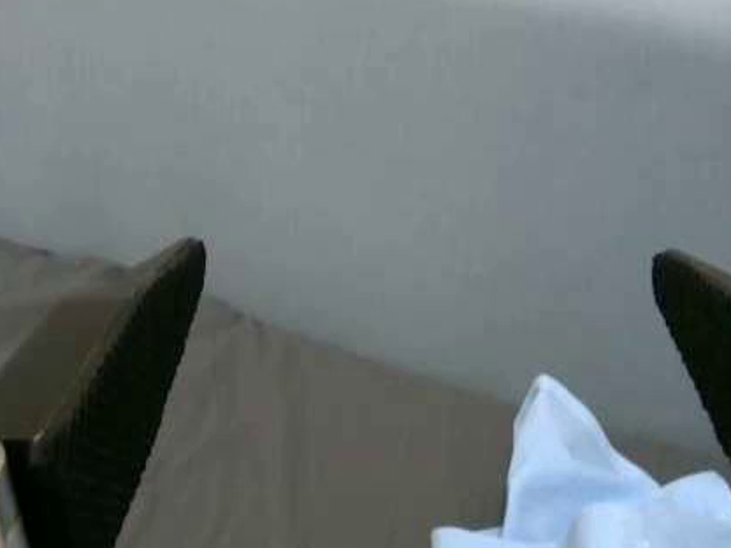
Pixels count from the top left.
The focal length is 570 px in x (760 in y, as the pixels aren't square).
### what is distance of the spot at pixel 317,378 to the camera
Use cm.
~57.6 centimetres

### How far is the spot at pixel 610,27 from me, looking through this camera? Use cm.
~46.0 centimetres

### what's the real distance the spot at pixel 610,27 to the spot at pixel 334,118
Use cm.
~25.5 centimetres

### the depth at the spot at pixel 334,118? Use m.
~0.564 metres

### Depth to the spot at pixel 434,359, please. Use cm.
~61.6 centimetres

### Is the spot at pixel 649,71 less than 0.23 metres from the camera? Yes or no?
No

